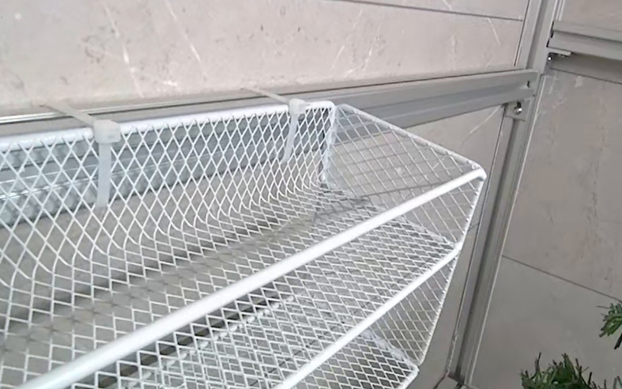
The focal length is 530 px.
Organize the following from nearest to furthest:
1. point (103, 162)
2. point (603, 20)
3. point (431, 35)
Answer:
point (103, 162) → point (431, 35) → point (603, 20)

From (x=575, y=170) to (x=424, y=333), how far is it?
45.5 cm

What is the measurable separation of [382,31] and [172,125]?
21.0cm

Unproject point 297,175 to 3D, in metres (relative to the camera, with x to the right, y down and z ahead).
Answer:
(-0.006, -0.009, 0.315)

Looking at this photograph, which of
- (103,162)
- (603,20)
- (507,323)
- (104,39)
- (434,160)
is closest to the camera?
(103,162)

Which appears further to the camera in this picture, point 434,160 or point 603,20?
point 603,20

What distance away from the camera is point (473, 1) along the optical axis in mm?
501

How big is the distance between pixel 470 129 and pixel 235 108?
0.38 meters

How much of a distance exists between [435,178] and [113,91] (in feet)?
0.52

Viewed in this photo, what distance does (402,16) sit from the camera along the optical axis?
0.41m

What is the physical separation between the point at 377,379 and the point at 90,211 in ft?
0.58

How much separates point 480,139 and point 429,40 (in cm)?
19.1

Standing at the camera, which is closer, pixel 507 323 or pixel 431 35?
pixel 431 35

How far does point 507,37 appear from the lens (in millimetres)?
593

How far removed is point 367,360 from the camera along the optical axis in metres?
0.32

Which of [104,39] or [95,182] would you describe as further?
[104,39]

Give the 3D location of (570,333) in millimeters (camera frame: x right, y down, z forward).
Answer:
(367, 182, 693)

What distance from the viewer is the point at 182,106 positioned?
0.25 m

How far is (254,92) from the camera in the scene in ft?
1.02

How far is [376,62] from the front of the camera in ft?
1.32

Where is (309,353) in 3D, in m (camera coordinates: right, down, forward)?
(0.000, 0.055, 0.192)

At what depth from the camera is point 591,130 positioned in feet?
2.08

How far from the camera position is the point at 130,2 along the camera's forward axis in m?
0.24
